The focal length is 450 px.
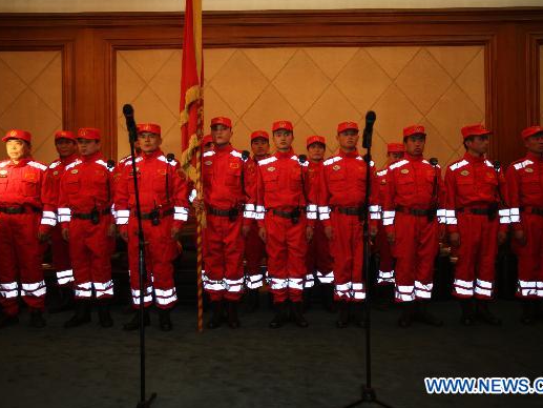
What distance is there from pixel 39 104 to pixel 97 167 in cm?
289

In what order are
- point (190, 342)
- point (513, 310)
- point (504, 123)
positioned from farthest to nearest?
point (504, 123), point (513, 310), point (190, 342)

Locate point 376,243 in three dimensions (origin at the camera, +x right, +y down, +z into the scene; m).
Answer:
(1.23, 0.46, 5.31)

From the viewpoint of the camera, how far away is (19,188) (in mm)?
4461

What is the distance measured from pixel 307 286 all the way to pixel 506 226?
2062 mm

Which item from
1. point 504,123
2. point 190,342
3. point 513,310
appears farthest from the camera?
point 504,123

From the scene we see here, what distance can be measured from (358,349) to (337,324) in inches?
25.7

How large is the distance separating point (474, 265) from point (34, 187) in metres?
4.36

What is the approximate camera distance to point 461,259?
4315 millimetres

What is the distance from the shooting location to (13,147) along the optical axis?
456 cm

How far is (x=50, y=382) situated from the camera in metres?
3.07

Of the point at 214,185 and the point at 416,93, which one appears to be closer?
the point at 214,185

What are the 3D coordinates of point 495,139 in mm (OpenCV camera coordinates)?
(3222, -930, 6511)

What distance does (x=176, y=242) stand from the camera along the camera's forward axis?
14.3 feet

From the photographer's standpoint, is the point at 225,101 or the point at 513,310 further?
the point at 225,101

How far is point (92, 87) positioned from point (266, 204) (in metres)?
3.72

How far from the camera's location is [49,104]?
6.66m

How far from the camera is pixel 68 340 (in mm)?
4002

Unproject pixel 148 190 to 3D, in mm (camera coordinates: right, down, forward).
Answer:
(-1149, -123, 4255)

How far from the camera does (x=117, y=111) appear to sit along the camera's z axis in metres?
6.64

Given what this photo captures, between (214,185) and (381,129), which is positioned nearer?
(214,185)

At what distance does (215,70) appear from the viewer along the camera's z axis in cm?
660

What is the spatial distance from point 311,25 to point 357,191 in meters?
3.29
